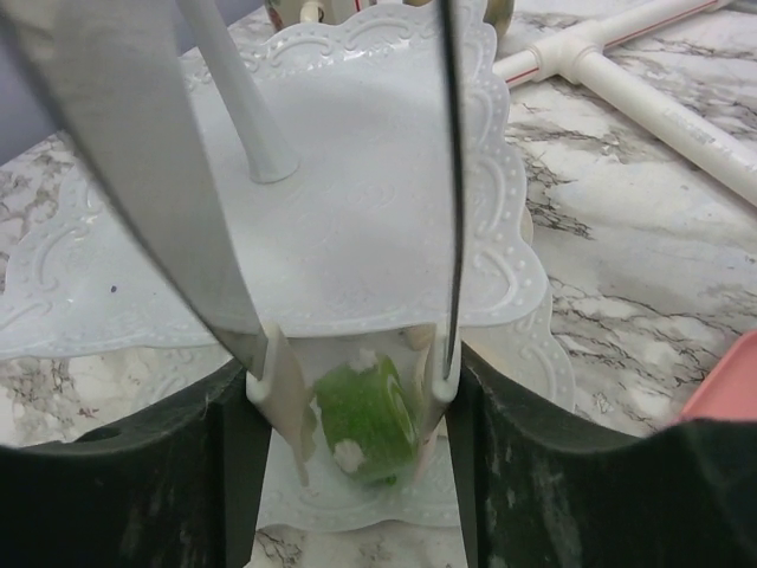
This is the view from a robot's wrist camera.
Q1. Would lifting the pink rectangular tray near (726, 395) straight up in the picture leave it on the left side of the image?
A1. No

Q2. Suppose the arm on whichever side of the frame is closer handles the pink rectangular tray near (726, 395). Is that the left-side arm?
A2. No

